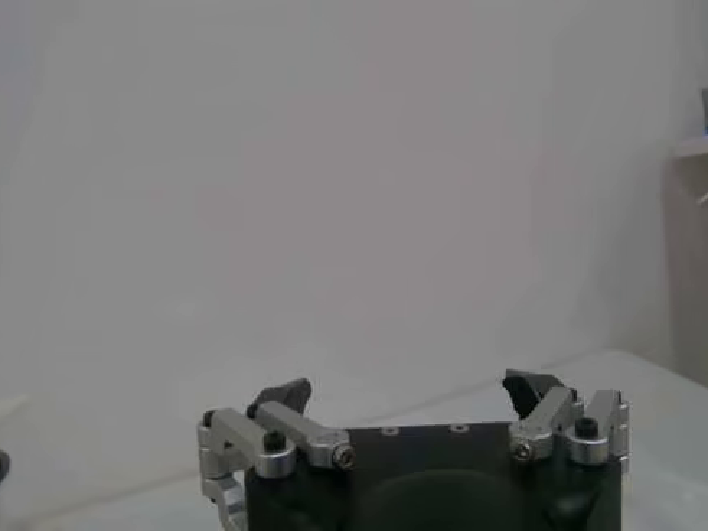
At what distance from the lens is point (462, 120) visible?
50.0 cm

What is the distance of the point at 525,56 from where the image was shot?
49.2 cm

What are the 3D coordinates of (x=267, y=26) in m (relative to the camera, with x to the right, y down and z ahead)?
(-0.085, -0.236, 0.479)

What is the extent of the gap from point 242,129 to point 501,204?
0.285 meters

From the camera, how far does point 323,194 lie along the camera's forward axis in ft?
1.664

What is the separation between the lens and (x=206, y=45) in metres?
0.480

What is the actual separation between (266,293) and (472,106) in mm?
297

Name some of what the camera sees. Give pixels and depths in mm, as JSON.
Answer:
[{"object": "wall", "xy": [352, 173], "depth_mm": 505}]

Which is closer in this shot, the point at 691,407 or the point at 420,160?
the point at 691,407

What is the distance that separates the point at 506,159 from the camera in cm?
50.9

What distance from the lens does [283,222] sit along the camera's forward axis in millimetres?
511

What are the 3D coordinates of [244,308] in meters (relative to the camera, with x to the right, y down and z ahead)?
(-0.118, 0.046, 0.523)

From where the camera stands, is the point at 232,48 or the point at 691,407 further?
the point at 232,48

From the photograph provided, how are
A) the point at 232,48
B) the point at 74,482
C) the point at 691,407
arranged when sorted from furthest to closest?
the point at 74,482 > the point at 232,48 > the point at 691,407

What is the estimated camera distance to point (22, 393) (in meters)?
0.529

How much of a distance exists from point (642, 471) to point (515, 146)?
13.14 inches

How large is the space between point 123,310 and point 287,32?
13.28 inches

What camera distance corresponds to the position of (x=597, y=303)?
0.539 meters
